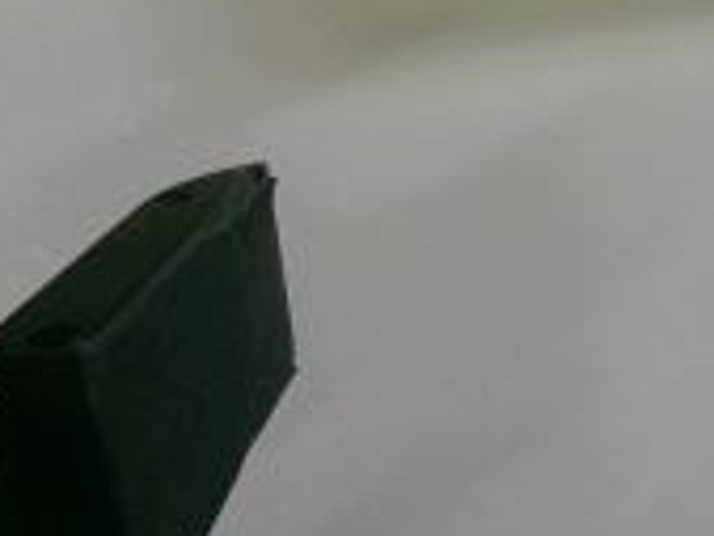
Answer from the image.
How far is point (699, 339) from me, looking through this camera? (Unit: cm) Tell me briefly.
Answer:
Relative to the camera, point (699, 339) sits at a depth of 19.0cm.
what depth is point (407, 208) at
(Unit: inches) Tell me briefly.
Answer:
The camera sees point (407, 208) at a depth of 7.8in.
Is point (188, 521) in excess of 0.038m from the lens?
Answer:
Yes
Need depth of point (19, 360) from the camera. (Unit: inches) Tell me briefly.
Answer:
The estimated depth of point (19, 360) from the camera is 3.0in.
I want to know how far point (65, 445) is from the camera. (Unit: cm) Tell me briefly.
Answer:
The z-distance from the camera to point (65, 445) is 7.8cm.
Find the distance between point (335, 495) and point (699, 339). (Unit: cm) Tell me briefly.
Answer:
The estimated distance from point (699, 339) to point (335, 495) is 8.3cm.
